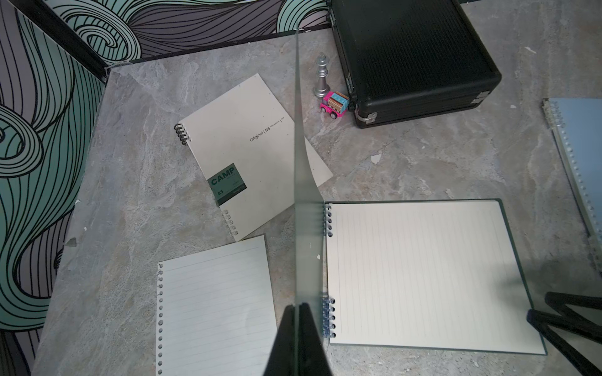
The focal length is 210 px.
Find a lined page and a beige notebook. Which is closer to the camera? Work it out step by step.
Lined page: at (216, 317), depth ~ 30.4 cm
Beige notebook: at (237, 135), depth ~ 40.0 cm
Depths: 30.4 < 40.0
Closer: lined page
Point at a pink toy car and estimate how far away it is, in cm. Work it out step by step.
Location: (335, 102)
Opposite edges: (323, 97), (345, 111)
Span in the image = sqrt((345 - 323)**2 + (111 - 97)**2) = 26 px
Physical span ~ 4.6 cm
Distance = focal length * physical span / span in the image = 210 * 4.6 / 26 = 37.2 cm
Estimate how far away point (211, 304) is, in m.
0.311
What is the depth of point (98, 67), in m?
0.509
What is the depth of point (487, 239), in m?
0.299
